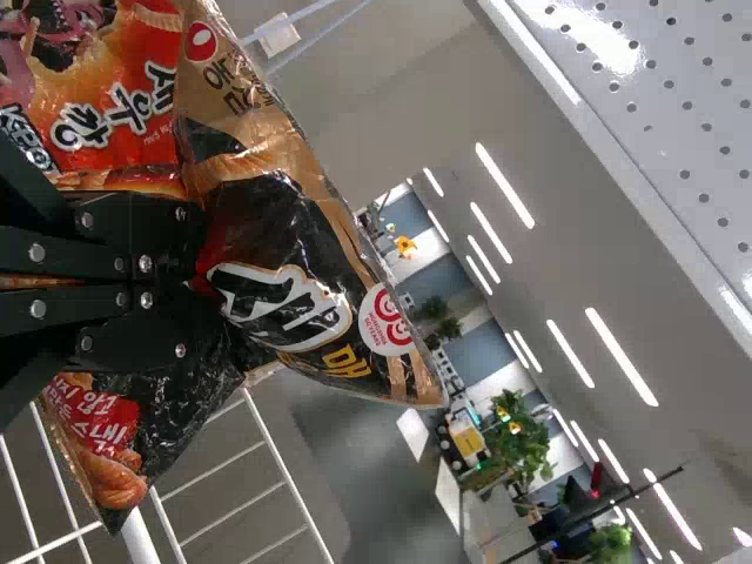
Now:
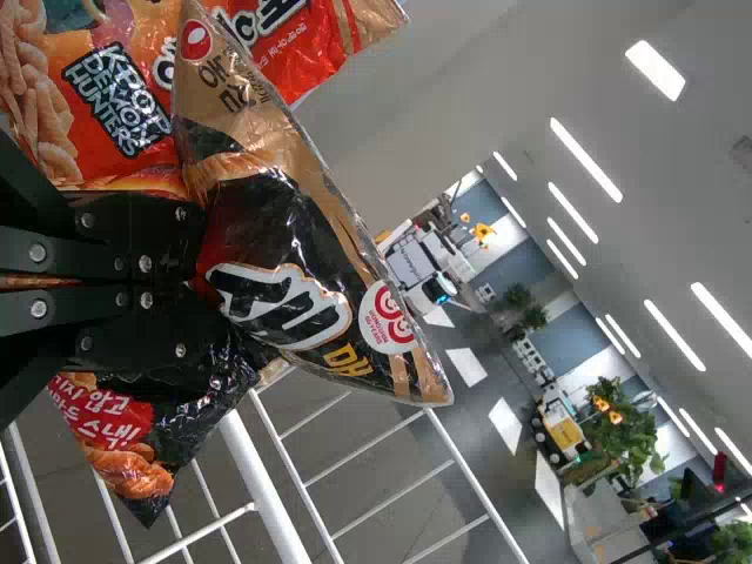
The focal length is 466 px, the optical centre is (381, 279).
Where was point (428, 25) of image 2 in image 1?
[361, 49]
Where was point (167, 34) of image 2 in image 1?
[68, 100]
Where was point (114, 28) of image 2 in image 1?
[15, 90]
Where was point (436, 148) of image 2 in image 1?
[361, 165]
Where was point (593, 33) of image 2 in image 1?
[513, 78]
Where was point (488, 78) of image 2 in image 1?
[414, 106]
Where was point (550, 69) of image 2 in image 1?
[473, 105]
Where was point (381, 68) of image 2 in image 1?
[312, 84]
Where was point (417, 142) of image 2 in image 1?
[343, 158]
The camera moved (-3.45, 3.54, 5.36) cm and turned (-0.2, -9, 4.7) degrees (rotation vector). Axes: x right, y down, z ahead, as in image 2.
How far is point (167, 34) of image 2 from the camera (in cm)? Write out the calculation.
Same point in image 1: (68, 100)
Lens distortion: small
With the camera's turn undone = (68, 100) rotated by (0.2, 9, -4.7) degrees = (152, 135)
Parallax in y = 135 - 34 = 101 px
Pixels from centre = 135 - 279 = -144 px
Depth = (focal length * move down - pixels from centre * move ahead) / parallax = (466 * 3.54 - (-144) * 5.36) / 101 = (1649.64 - (-771.84)) / 101 = 2421.48 / 101 = 24.0 cm
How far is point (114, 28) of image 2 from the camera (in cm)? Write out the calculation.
Same point in image 1: (15, 90)
Lens distortion: small
With the camera's turn undone = (15, 90) rotated by (0.2, 9, -4.7) degrees = (108, 132)
Parallax in y = 132 - 28 = 104 px
Pixels from centre = 132 - 279 = -147 px
Depth = (focal length * move down - pixels from centre * move ahead) / parallax = (466 * 3.54 - (-147) * 5.36) / 104 = (1649.64 - (-787.92)) / 104 = 2437.56 / 104 = 23.4 cm
